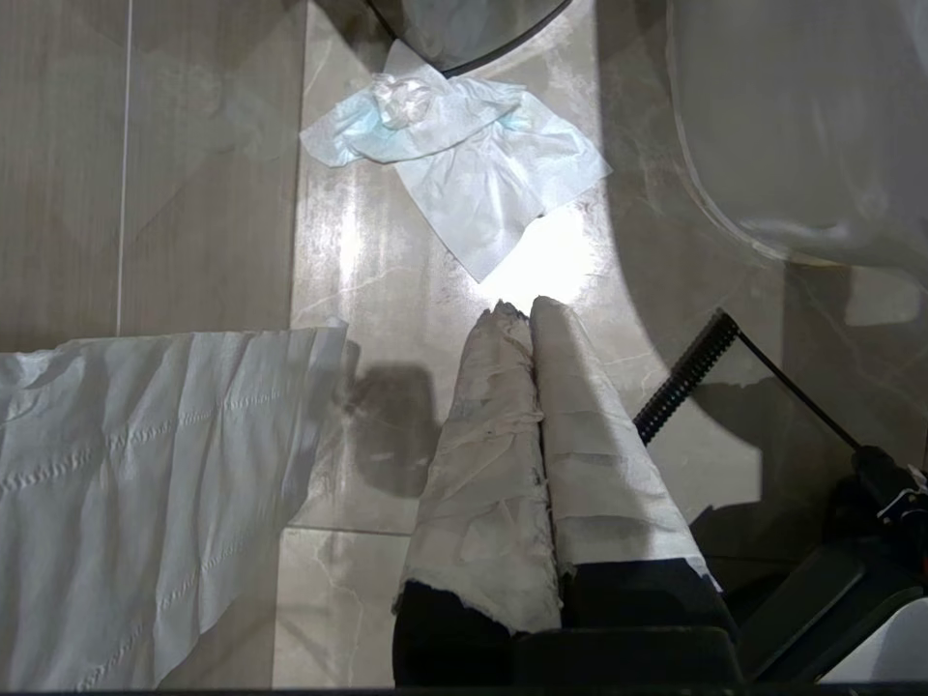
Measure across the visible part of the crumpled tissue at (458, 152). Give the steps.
True size ~ 19.5 cm
Edge pixels: (371, 87), (543, 215)
Size in the image = sqrt((543 - 371)**2 + (215 - 87)**2) = 214 px
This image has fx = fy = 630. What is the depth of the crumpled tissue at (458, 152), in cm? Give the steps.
Depth = focal length * true size / size in the image = 630 * 19.5 / 214 = 57.4 cm
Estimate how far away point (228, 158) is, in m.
0.451
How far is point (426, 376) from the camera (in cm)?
58.6
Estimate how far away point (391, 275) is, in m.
0.585
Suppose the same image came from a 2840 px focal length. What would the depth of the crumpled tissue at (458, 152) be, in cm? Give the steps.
Depth = focal length * true size / size in the image = 2840 * 19.5 / 214 = 258.8 cm
